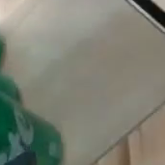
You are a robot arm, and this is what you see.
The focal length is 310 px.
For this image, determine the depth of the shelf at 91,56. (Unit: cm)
Roughly 31.9 cm from the viewpoint.
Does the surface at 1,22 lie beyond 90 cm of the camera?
no
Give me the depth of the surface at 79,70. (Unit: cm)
I'd say 31.7 cm.
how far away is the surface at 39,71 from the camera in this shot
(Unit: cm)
Around 32.9 cm.
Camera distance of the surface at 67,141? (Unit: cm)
Close to 29.3 cm.
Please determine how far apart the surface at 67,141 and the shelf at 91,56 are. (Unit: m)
Around 0.089 m, point to point.
